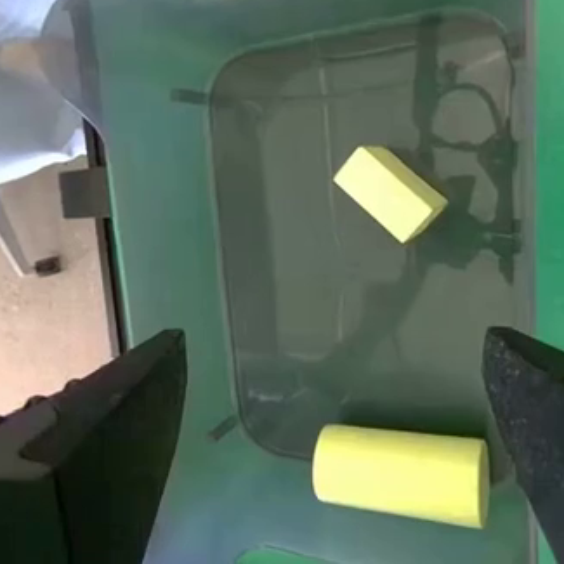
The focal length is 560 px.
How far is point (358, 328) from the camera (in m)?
0.227
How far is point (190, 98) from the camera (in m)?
0.229
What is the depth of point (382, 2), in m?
0.196
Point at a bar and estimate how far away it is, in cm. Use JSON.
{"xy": [393, 193], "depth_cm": 18.2}
